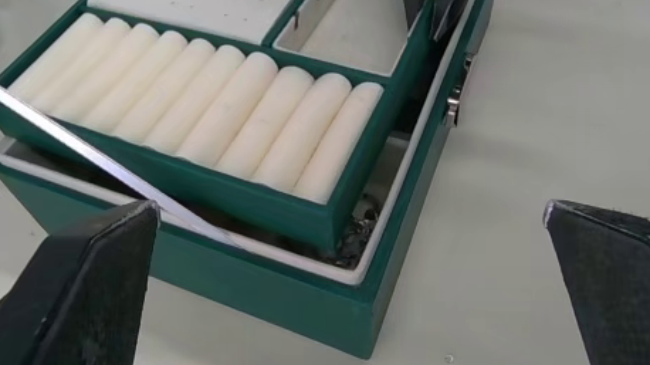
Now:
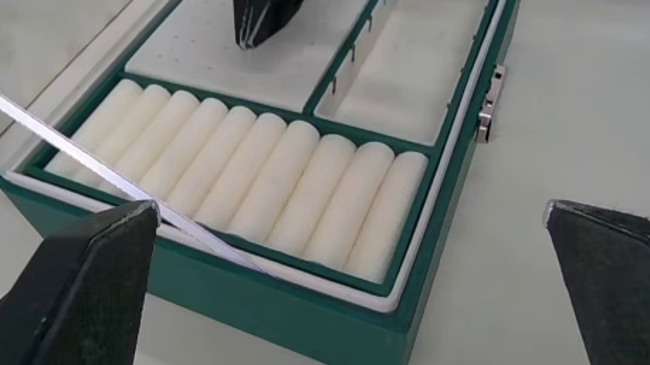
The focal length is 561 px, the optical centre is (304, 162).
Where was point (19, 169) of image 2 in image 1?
[9, 152]
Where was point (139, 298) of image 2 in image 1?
on the gripper
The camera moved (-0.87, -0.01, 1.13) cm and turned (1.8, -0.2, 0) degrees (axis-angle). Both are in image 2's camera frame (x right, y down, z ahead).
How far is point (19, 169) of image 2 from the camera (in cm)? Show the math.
Same point in image 1: (9, 152)
Lens distortion: small
Without the rotation = (9, 152) rotated by (-1.8, 0.2, 0) degrees = (12, 170)
Shift in x = 12 - 19 = -7 px, too small to triangulate
Estimated depth ~ 22.5 cm
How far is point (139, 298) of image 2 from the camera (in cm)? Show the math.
Same point in image 1: it moves with the camera, so can't triangulate
Estimated depth ~ 8.9 cm
